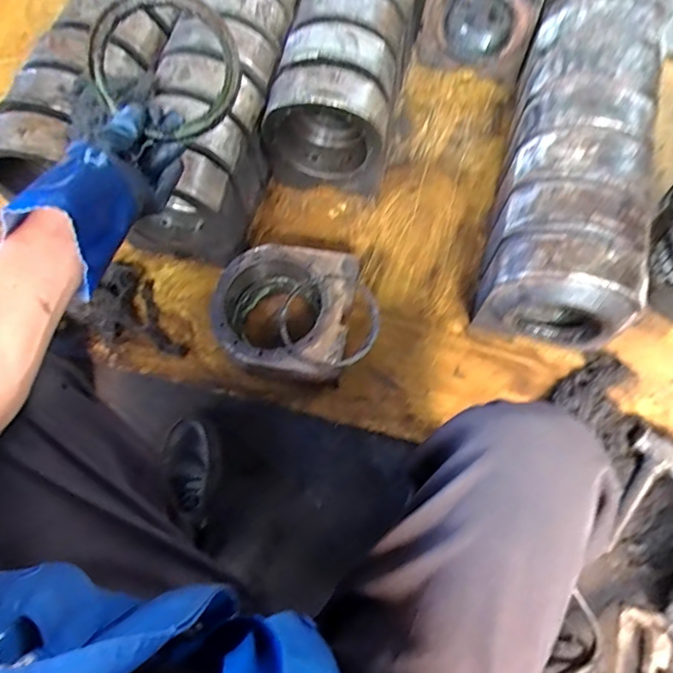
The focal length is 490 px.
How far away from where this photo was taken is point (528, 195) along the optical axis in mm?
798

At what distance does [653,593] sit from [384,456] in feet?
1.567

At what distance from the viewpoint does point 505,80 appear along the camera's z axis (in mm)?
1142

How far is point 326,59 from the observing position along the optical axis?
2.887ft

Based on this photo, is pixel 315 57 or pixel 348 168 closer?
pixel 315 57

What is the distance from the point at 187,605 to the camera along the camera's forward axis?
32.3 cm

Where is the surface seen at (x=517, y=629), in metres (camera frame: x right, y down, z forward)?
(0.134, 0.217, 0.364)

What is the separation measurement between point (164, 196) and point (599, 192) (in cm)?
63.9

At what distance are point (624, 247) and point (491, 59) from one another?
24.09 inches

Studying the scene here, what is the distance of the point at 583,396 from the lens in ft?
2.838

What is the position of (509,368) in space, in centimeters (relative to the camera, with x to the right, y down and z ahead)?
(32.5, 6.0, 92.6)

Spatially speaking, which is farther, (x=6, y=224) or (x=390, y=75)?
(x=390, y=75)

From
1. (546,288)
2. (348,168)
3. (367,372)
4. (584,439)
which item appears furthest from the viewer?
(348,168)

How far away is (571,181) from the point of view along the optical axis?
0.772 m

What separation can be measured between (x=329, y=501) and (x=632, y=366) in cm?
59.4

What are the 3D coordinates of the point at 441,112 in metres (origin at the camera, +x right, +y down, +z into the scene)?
(0.241, -0.515, 1.132)

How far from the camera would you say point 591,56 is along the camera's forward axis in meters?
0.857

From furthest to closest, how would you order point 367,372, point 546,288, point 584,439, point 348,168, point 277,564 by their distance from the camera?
point 348,168
point 367,372
point 277,564
point 546,288
point 584,439

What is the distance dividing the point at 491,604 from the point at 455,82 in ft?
3.718

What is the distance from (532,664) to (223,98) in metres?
0.600

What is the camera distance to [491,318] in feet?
2.900

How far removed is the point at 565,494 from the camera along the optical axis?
369 mm

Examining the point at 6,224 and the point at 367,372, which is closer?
the point at 6,224
